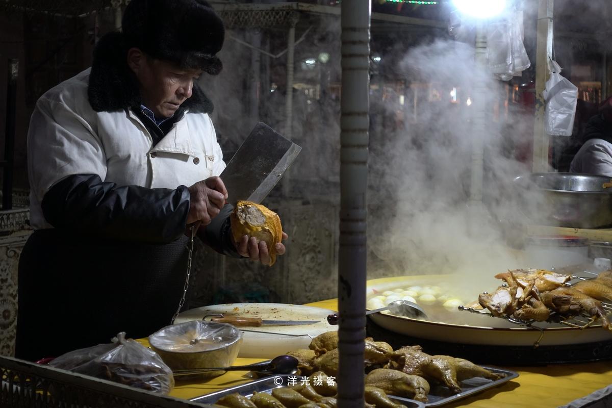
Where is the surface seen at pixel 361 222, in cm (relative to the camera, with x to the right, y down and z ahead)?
(8, 3, 99)

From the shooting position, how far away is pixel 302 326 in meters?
2.06

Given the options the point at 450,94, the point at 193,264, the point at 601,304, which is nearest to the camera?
the point at 601,304

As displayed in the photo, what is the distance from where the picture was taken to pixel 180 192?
2.01 m

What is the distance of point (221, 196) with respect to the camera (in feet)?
6.61

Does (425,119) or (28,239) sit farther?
(425,119)

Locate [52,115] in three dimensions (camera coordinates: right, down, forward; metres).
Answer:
(-0.81, -0.28, 2.08)

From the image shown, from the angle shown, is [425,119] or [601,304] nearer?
[601,304]

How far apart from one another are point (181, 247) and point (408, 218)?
7.12 feet

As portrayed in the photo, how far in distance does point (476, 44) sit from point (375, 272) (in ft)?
10.4

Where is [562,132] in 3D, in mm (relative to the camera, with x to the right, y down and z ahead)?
(2112, -585, 5332)

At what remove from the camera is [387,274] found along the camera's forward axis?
6.79 meters

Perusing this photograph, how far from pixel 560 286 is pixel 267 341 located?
0.94 m

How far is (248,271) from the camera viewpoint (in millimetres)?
6625

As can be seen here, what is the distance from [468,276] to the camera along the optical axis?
8.40ft

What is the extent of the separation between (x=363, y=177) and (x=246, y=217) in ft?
3.91

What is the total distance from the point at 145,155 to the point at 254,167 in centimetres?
37

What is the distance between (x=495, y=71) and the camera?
14.5 feet

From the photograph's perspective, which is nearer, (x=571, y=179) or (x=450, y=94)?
(x=571, y=179)

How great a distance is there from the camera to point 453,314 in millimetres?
2070

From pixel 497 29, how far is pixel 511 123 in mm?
4672

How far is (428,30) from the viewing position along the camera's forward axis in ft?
30.7

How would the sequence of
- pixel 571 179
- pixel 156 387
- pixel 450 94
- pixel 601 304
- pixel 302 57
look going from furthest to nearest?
1. pixel 302 57
2. pixel 450 94
3. pixel 571 179
4. pixel 601 304
5. pixel 156 387
